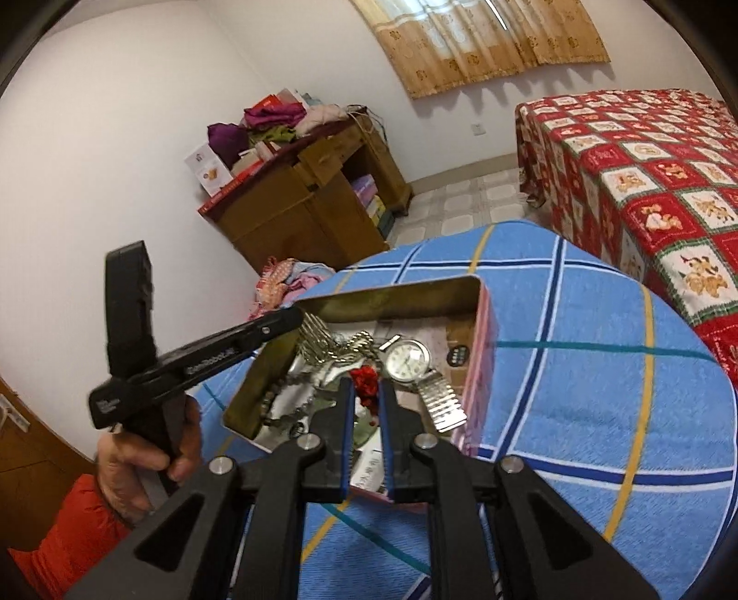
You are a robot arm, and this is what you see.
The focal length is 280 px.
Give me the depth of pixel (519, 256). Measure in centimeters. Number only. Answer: 22.0
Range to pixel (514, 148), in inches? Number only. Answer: 60.4
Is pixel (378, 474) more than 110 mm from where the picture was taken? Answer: Yes.
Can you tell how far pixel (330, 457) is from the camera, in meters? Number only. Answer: 0.077
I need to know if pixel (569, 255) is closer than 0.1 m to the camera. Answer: No.
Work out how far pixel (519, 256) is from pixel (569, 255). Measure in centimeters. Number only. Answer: 4.8
